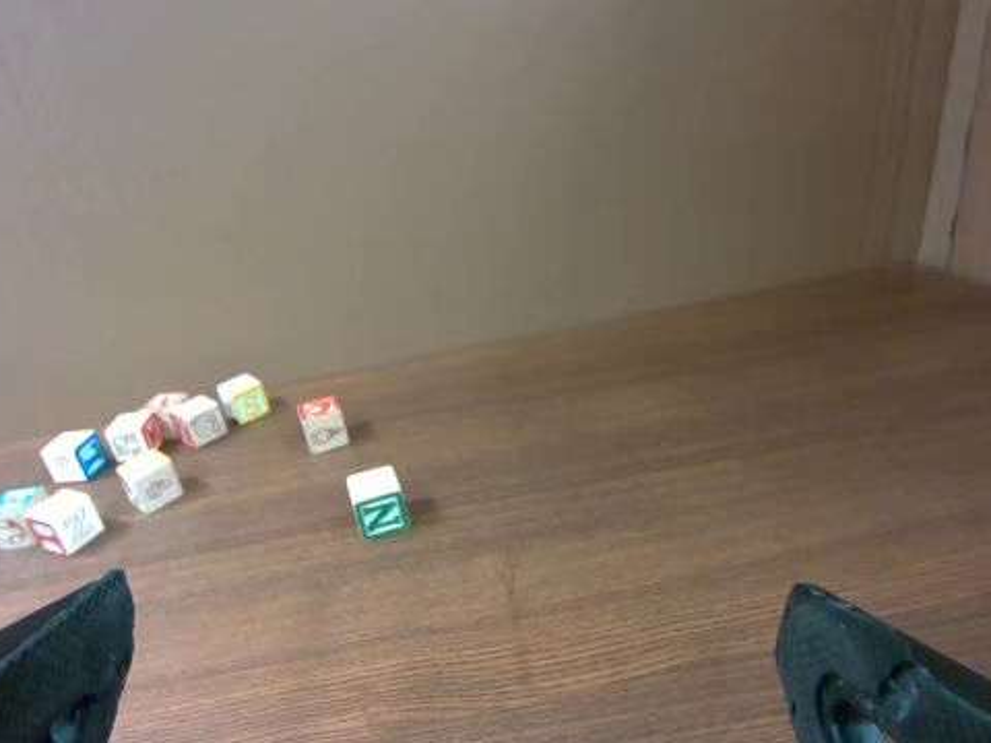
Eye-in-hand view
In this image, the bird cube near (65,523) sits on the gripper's left.
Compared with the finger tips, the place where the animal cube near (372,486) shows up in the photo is higher.
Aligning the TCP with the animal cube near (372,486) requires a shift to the left.
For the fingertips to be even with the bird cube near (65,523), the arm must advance 28.0 centimeters.
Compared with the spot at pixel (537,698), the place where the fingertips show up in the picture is higher.
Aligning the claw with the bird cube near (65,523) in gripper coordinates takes 25.7 centimeters left and 20.0 centimeters down.
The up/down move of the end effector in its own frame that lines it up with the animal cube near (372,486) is 16.2 centimeters down.
